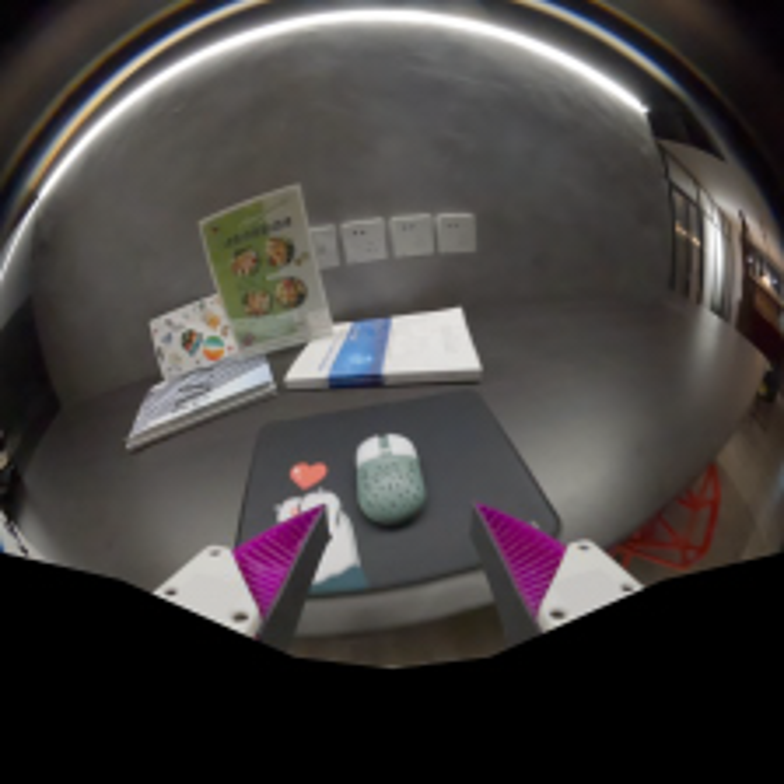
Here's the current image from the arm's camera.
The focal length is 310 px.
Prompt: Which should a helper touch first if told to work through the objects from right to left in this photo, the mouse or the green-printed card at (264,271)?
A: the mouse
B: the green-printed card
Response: A

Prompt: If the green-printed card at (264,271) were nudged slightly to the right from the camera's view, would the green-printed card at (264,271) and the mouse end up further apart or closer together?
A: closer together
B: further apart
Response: A

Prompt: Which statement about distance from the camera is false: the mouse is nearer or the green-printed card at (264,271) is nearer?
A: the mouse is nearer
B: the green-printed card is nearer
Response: B

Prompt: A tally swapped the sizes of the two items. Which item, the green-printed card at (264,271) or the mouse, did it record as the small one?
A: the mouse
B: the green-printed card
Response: B

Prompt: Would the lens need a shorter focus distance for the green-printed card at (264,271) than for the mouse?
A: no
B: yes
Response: A

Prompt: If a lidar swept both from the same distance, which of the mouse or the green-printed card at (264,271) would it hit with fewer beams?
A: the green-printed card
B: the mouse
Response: B

